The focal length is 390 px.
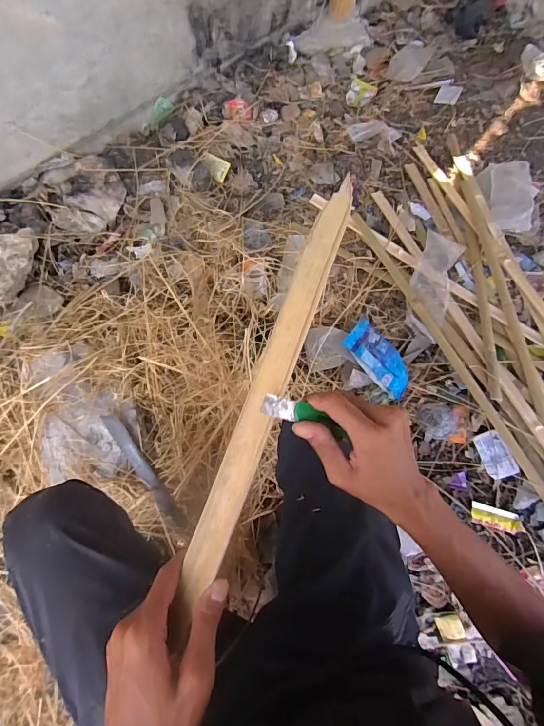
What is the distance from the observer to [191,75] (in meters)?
1.17

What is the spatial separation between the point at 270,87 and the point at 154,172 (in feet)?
1.64

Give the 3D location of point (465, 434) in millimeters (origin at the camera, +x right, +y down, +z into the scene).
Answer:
(459, 170, 923)

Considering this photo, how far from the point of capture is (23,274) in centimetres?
92.1

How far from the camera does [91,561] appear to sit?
42.0 cm

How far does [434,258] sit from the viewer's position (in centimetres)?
103.6

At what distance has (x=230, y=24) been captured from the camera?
1157 millimetres

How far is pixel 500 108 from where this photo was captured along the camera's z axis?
1.26 meters

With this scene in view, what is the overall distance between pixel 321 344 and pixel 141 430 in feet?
1.42

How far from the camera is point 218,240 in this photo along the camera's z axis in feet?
3.30

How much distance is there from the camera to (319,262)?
35.5cm

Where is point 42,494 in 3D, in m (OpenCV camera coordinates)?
(-0.265, 0.151, 0.449)

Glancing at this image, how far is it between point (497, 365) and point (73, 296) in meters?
1.06

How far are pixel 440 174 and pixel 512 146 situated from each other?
28.4 centimetres

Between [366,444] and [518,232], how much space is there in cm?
106.0

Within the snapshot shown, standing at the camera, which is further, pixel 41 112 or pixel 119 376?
pixel 41 112

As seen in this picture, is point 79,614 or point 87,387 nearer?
point 79,614

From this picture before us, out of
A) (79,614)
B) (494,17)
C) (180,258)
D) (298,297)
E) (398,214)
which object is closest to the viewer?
(298,297)

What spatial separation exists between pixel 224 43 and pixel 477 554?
145.7 centimetres

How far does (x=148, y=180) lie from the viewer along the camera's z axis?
1.11 meters

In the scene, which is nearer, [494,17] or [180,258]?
[180,258]

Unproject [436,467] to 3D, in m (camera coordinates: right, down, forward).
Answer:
(0.379, 0.240, 0.894)

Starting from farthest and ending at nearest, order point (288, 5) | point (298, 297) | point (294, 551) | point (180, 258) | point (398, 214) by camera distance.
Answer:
point (288, 5) → point (398, 214) → point (180, 258) → point (294, 551) → point (298, 297)
